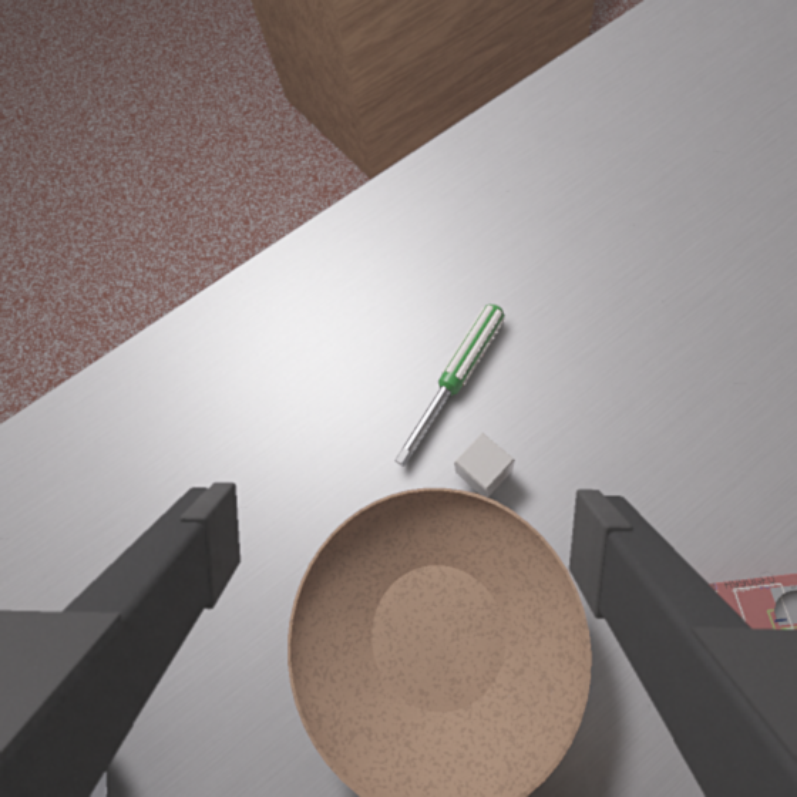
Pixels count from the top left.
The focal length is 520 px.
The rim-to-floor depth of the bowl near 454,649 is 3.4 cm.
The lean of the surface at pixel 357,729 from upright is 50°.
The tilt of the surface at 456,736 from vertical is 55°.
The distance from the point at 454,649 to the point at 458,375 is 16.7 cm.
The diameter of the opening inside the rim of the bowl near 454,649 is 15.0 cm.
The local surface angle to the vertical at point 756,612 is 90°.
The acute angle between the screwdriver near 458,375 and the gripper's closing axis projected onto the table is 59°.
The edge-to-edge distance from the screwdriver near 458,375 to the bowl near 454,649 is 3.7 cm.
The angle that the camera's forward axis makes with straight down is 25°.
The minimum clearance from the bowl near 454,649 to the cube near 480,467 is 1.4 cm.
